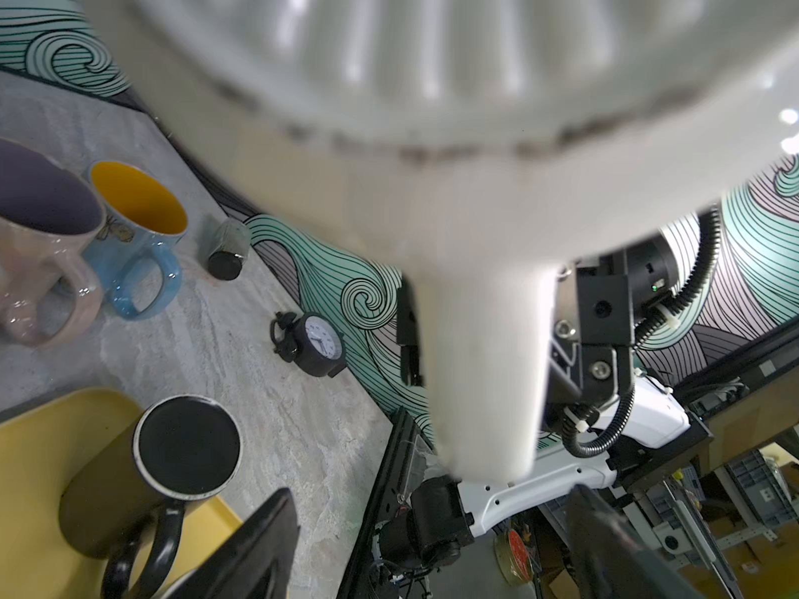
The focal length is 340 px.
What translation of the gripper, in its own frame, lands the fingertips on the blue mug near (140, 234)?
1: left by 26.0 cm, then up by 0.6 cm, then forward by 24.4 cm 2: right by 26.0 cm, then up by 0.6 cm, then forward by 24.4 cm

1

